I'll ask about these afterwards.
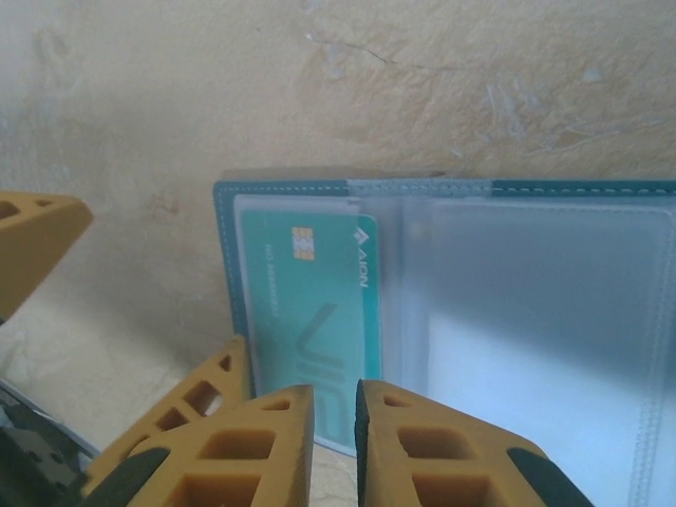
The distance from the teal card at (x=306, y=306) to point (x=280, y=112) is 68 mm.
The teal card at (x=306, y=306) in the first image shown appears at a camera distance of 147 mm.
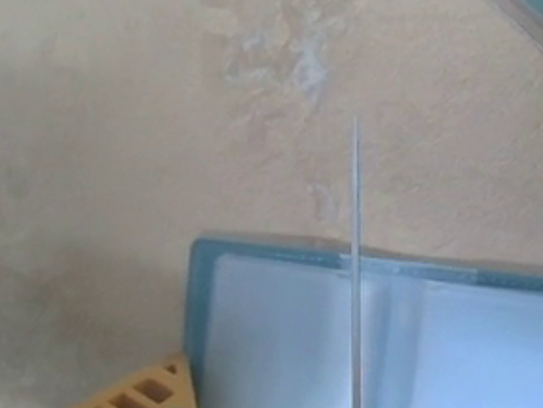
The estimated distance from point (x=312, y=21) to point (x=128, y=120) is 83 mm.
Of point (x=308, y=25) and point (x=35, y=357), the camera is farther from point (x=35, y=357).
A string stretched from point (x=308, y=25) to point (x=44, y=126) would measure 123 mm.
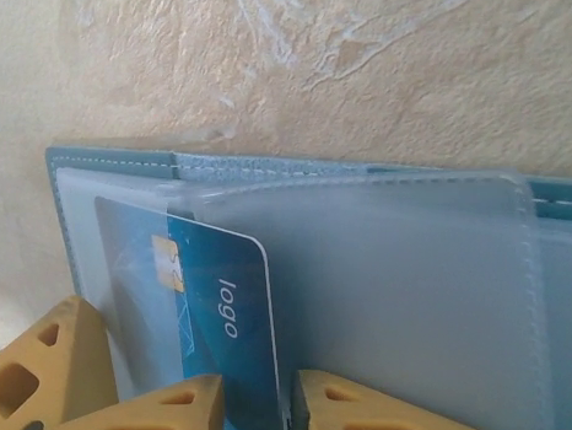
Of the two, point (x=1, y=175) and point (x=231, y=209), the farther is point (x=1, y=175).
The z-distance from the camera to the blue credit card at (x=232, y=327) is 92 mm.
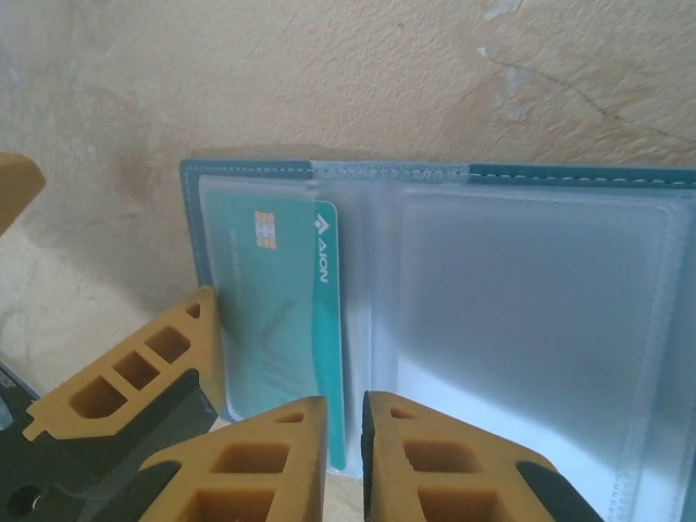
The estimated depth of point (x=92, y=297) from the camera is 217 mm.
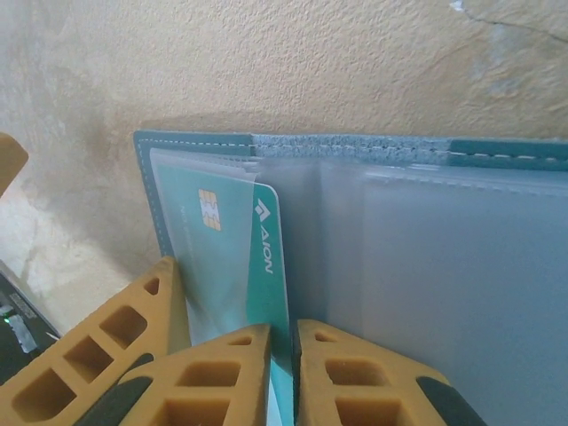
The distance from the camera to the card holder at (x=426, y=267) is 68 mm.
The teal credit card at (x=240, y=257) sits 96 mm from the camera.
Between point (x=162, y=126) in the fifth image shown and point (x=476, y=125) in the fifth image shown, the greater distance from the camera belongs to point (x=162, y=126) in the fifth image shown.
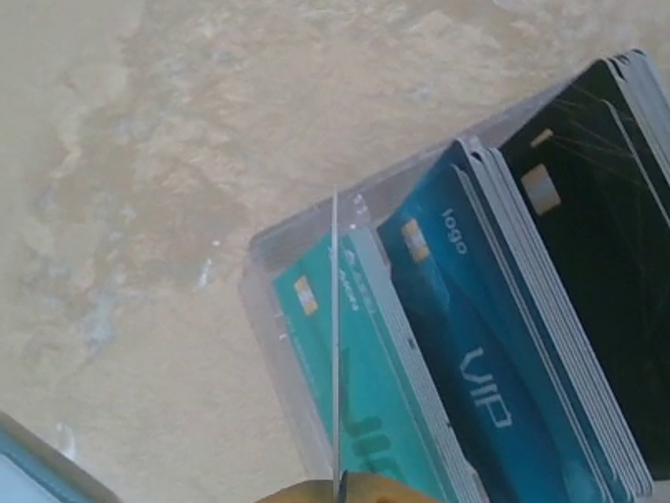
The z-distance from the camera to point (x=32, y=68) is 257 mm.
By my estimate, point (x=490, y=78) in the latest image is 227 mm from the camera.
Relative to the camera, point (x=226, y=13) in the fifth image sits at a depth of 84 mm.
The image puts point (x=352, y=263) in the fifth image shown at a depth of 80 mm.
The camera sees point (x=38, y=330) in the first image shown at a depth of 290 mm.
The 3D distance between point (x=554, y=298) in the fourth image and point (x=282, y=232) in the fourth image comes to 74 mm.
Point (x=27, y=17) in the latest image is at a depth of 262 mm.
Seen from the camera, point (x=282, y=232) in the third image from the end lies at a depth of 126 mm.
